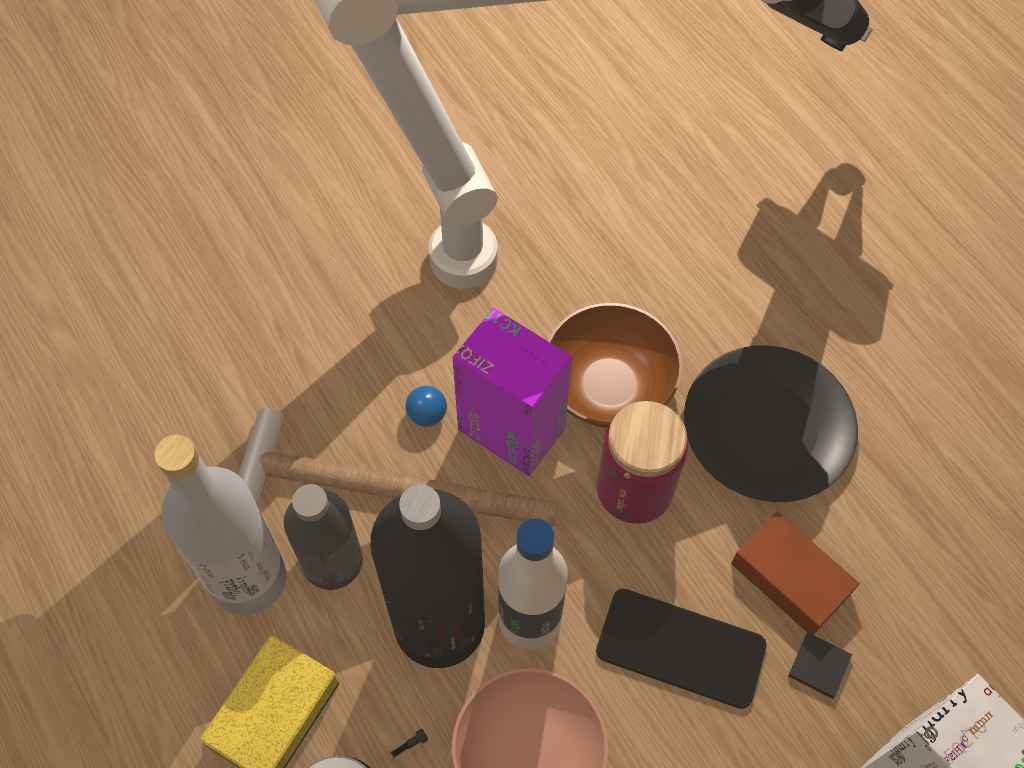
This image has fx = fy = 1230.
- I'd like the distance from the camera to the bolt @ x=411, y=743. I need it in mm. Use a full sentence.
- The distance between the lens and the bolt @ x=411, y=743 is 1125 millimetres.
- Work out how far the box @ x=794, y=573 is from the camera's viewpoint. I need it in mm. Use a full sentence.
- Relative to the camera, the box @ x=794, y=573 sits at a depth of 1174 millimetres.
- Measure the box @ x=794, y=573 to the bolt @ x=411, y=743, straight line. I need it in mm. Use a full sentence.
- The bolt @ x=411, y=743 lies at a distance from the box @ x=794, y=573 of about 392 millimetres.
- Along the viewing direction, how far away is point x=606, y=233? I need it in mm. Use a full sentence.
- The camera is separated from point x=606, y=233 by 1391 millimetres.
- Can you tell if the sponge @ x=270, y=708 is more than 500 millimetres away from the camera?
- yes
- depth of the hammer @ x=369, y=479
I need it in mm. Use a full sentence.
- The hammer @ x=369, y=479 has a depth from the camera of 1226 millimetres.
